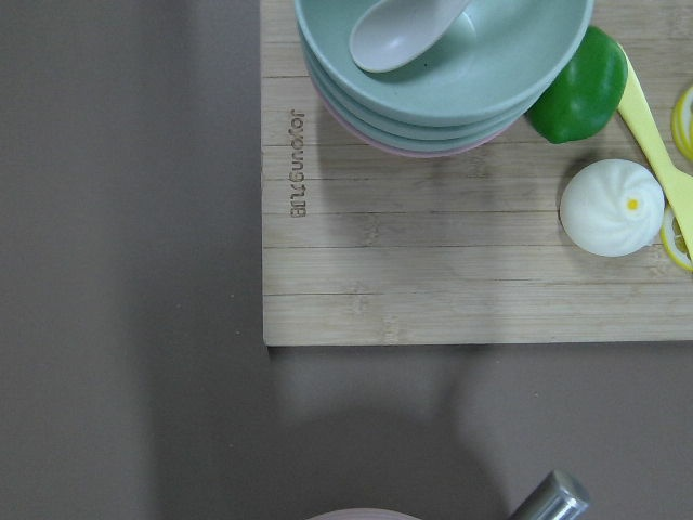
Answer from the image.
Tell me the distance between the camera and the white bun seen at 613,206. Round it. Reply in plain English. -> Looking through the camera, the white bun seen at 613,206 is about 12 inches away.
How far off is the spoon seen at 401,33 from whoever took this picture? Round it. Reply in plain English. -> The spoon seen at 401,33 is at a depth of 10 inches.
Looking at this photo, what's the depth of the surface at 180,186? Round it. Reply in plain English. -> From the lens, the surface at 180,186 is about 14 inches away.
